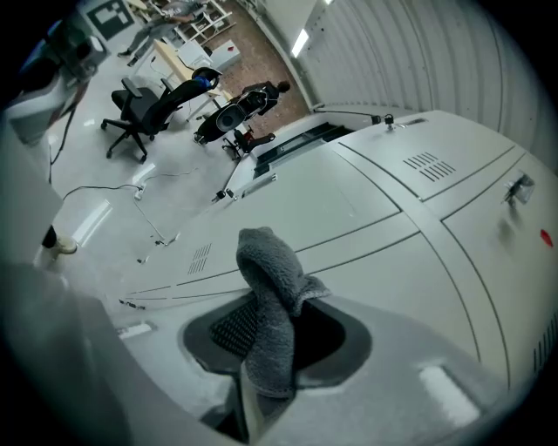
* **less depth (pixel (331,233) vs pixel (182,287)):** pixel (331,233)
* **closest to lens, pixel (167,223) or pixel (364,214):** pixel (364,214)
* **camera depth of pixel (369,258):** 4.3 inches
